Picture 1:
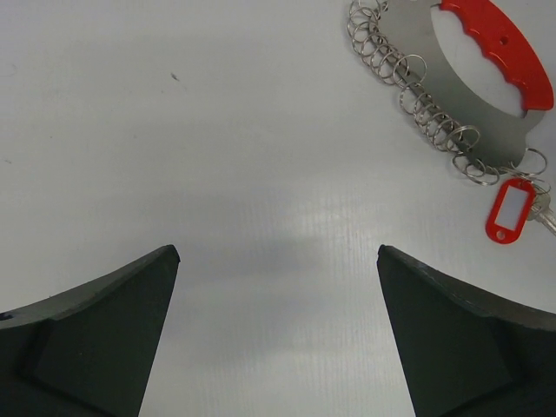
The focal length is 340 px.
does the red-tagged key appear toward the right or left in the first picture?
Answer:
Right
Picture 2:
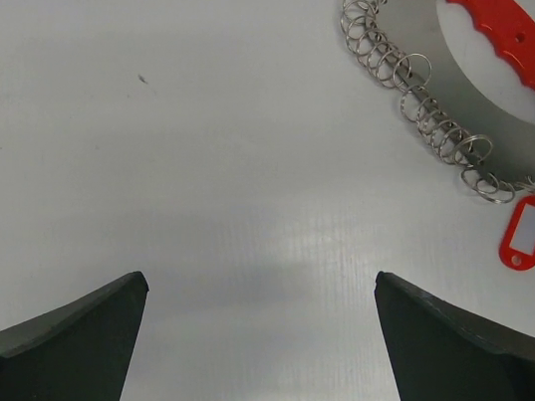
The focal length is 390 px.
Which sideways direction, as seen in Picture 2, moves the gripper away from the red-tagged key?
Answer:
Left
